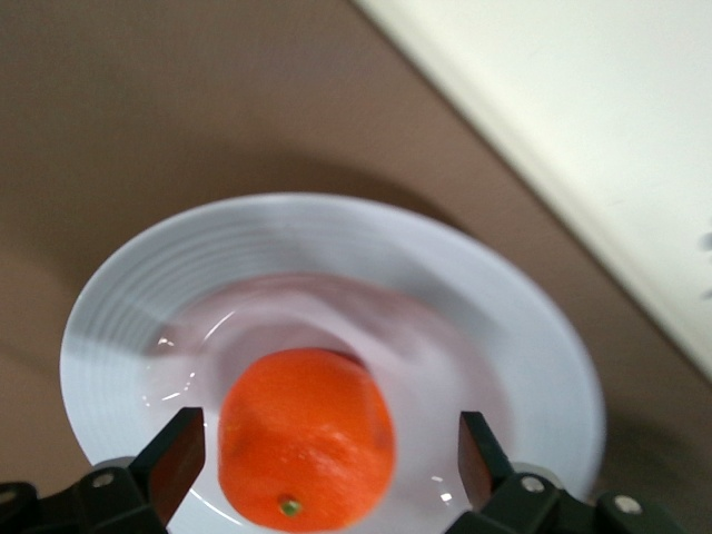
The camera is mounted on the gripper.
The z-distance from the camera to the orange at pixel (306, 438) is 15 centimeters.
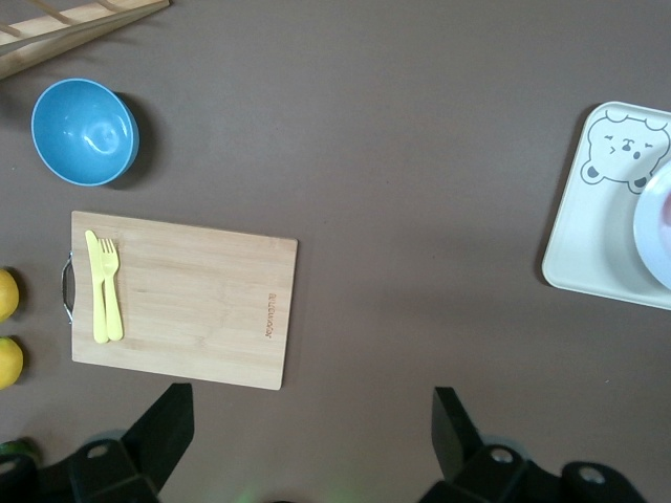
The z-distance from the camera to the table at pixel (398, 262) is 60 centimeters.
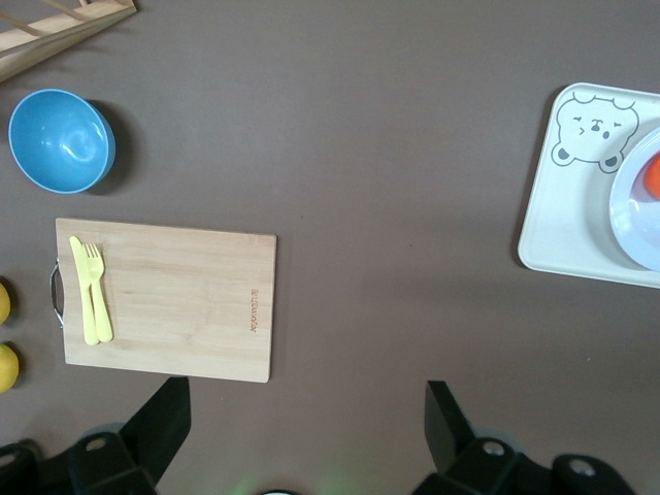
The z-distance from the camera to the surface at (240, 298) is 61 centimeters.
